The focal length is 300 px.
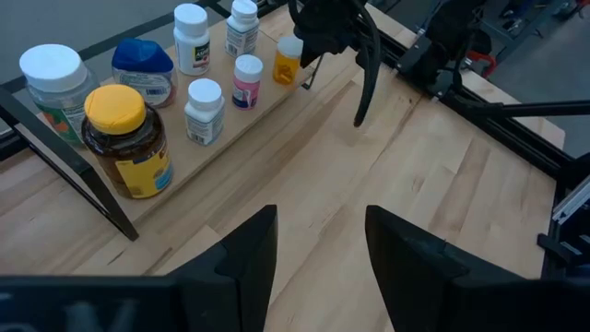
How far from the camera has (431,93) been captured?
664mm

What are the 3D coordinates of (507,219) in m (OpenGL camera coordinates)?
(0.392, -0.095, -0.551)

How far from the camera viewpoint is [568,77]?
261.3 cm

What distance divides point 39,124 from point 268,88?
0.327 meters

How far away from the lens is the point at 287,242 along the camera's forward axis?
16.70 inches

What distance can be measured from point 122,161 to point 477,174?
2.008 feet

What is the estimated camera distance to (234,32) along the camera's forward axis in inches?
18.85

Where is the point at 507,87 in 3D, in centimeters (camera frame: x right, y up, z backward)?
(163.7, 63.4, -229.7)

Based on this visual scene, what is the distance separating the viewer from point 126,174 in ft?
0.985

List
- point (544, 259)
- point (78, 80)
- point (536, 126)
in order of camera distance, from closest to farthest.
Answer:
point (78, 80)
point (544, 259)
point (536, 126)

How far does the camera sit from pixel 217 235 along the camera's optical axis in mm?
405

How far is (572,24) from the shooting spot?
322.9cm

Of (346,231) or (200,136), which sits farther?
(346,231)

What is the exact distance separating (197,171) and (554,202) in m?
0.702

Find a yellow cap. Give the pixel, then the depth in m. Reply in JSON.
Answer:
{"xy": [115, 108], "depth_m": 0.261}

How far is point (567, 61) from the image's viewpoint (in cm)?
276.2

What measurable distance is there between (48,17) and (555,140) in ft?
7.573

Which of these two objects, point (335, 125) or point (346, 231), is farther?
point (335, 125)
